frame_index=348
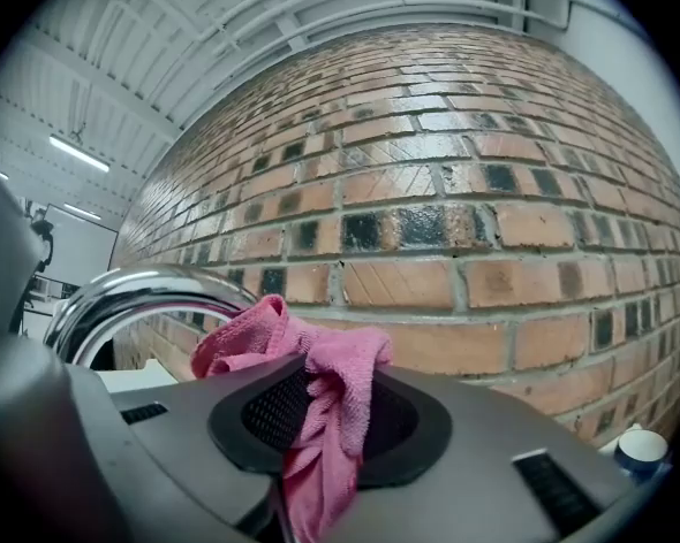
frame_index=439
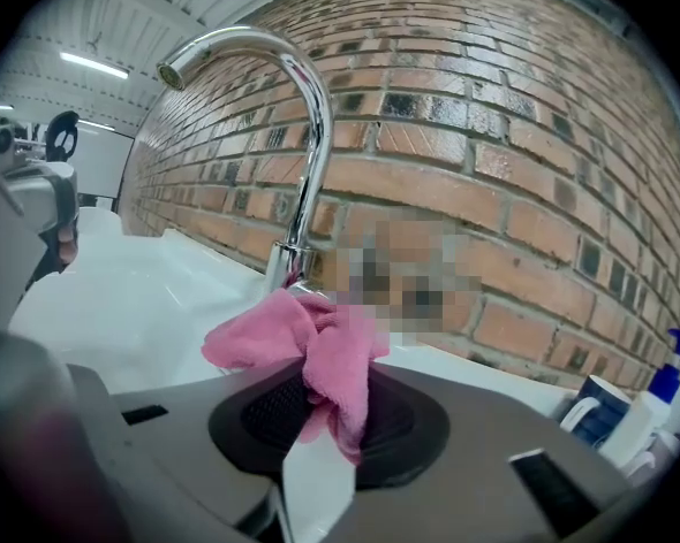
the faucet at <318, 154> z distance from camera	14 cm
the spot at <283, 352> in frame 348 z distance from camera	10 cm
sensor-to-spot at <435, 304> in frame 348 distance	15 cm
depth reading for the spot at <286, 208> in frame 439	25 cm
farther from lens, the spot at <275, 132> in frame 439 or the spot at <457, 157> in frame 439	the spot at <275, 132> in frame 439
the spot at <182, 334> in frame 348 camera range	28 cm
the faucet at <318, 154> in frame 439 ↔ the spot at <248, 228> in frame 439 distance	20 cm
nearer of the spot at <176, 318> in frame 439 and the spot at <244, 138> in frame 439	the spot at <176, 318> in frame 439
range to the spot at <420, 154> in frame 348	19 cm
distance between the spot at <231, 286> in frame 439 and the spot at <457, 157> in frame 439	36 cm
